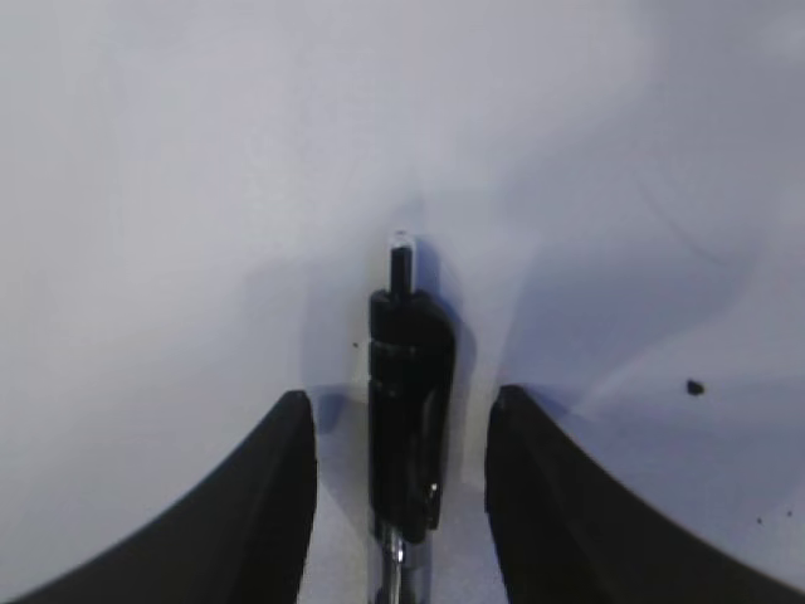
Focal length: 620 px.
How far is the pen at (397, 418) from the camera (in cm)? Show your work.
Physical size ≈ 1.5 cm
Endpoints: (368, 418), (445, 419)
Size in pixels = √((445 - 368)² + (419 - 418)²) = 77 px
Distance = focal length · physical size / size in pixels = 620 · 1.5 / 77 = 12.1 cm
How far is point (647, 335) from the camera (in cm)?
11.2
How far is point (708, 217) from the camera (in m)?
0.11
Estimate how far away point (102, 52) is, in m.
0.12
